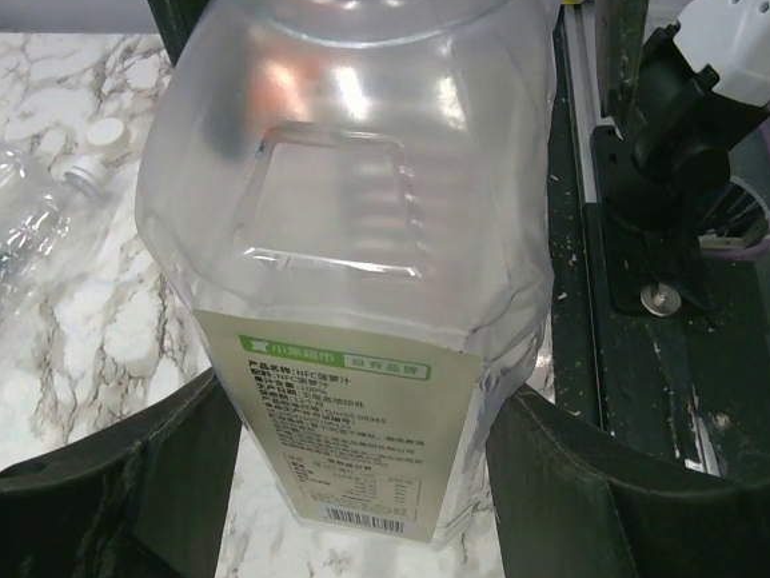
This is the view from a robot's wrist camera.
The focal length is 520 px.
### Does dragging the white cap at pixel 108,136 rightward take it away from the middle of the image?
no

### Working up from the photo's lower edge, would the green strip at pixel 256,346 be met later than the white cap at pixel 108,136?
no

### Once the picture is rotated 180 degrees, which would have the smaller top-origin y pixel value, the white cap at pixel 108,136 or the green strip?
the green strip

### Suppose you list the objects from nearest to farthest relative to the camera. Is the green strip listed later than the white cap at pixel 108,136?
no

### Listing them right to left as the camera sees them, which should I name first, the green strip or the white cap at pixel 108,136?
the green strip

